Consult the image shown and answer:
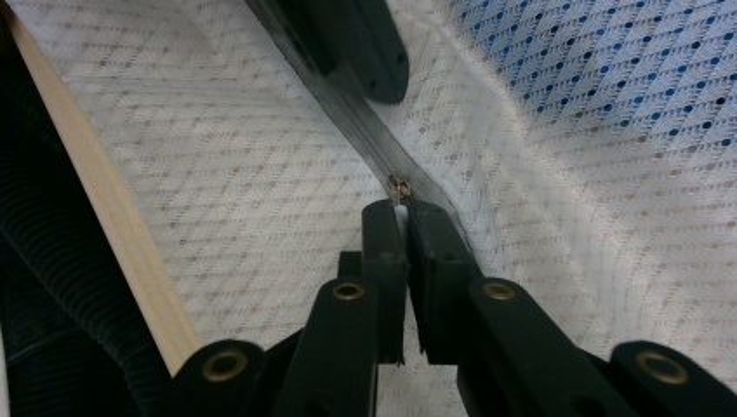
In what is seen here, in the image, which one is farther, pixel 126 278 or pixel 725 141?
pixel 126 278

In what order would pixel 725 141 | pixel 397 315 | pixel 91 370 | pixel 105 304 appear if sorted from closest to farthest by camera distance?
pixel 397 315
pixel 725 141
pixel 105 304
pixel 91 370

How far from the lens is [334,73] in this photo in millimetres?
108

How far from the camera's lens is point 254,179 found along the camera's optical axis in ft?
0.40

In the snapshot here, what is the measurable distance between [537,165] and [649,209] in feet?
0.12

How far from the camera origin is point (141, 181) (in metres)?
0.12

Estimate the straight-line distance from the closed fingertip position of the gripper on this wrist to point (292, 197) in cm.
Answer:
3.6

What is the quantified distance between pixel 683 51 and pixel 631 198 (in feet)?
0.14

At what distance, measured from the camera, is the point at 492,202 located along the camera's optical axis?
0.12 meters

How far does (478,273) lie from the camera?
0.07m

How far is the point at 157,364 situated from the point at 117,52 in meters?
0.10

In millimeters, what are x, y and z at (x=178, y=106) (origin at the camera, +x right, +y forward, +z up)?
(-63, 124, 33)

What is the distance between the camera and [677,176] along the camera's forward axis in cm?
11.1

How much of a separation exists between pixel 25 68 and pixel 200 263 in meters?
0.13

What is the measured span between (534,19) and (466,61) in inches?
0.93

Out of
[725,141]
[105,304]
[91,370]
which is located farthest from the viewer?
[91,370]

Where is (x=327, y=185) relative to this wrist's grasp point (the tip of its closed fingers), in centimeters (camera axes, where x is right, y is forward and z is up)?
(-2.2, 1.1, 1.4)

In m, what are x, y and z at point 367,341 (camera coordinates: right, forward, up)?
(0.000, 0.056, -0.020)

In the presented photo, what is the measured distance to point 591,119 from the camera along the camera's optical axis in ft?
0.38

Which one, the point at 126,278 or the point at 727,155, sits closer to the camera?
the point at 727,155

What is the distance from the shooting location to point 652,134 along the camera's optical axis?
0.11 metres

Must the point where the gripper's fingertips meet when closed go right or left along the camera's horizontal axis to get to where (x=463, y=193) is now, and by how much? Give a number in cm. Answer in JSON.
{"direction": "right", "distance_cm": 2.1}

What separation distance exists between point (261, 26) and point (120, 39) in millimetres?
46

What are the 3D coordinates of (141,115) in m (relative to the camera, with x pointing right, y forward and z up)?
(-0.074, 0.123, 0.030)

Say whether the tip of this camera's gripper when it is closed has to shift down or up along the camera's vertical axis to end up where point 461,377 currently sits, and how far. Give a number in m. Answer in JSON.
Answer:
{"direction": "down", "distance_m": 0.026}

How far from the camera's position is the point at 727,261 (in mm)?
112

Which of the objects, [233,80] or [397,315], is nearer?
[397,315]
